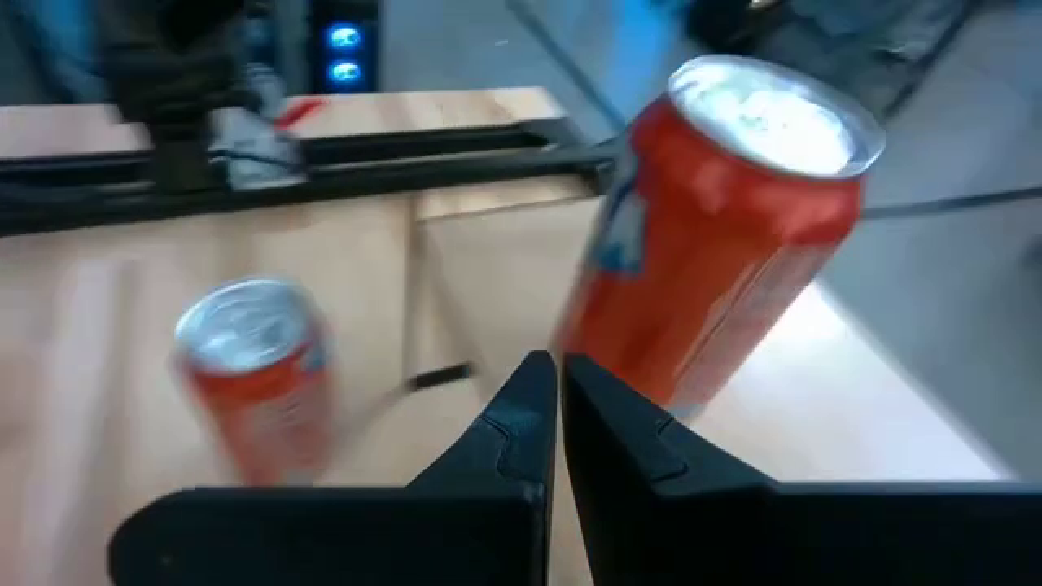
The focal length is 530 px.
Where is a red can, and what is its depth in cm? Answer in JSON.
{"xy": [733, 204], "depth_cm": 12.8}
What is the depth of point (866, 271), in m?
1.96
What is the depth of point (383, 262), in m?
0.45
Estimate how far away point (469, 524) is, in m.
0.04
